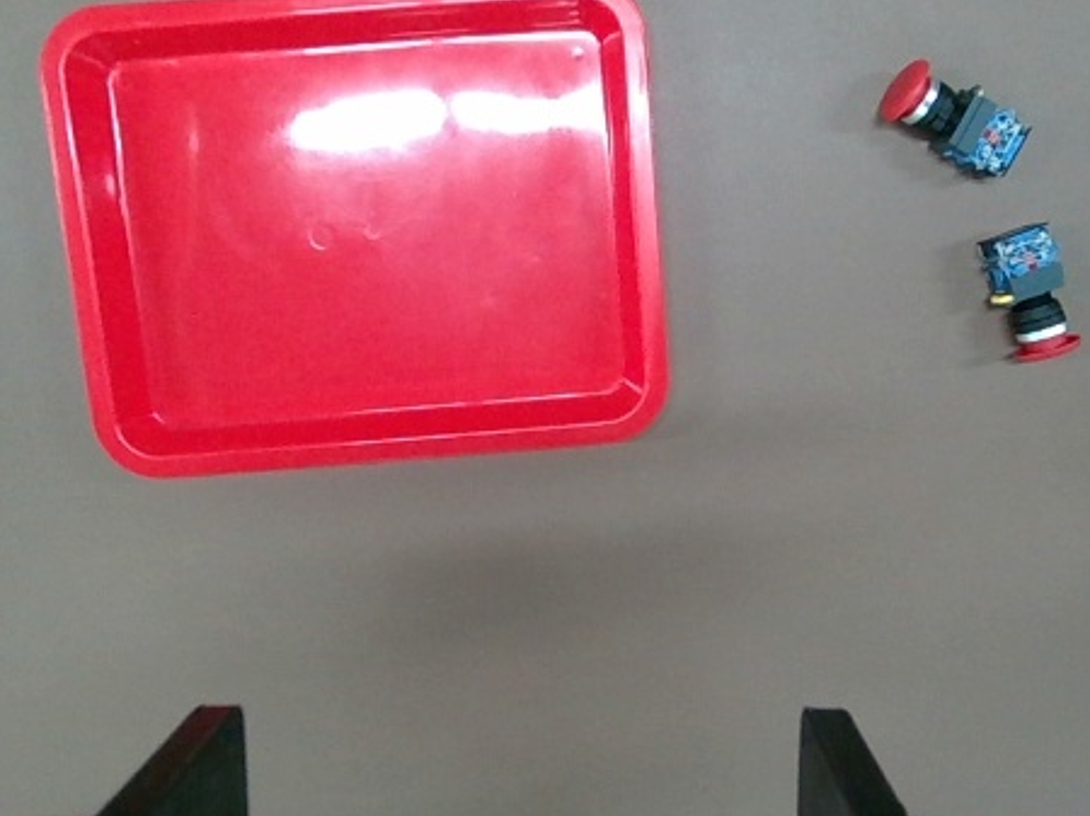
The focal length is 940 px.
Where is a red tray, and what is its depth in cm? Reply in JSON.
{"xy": [359, 219], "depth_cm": 55.1}
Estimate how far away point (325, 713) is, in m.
0.59
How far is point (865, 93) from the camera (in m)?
0.55
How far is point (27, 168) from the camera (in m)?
0.54
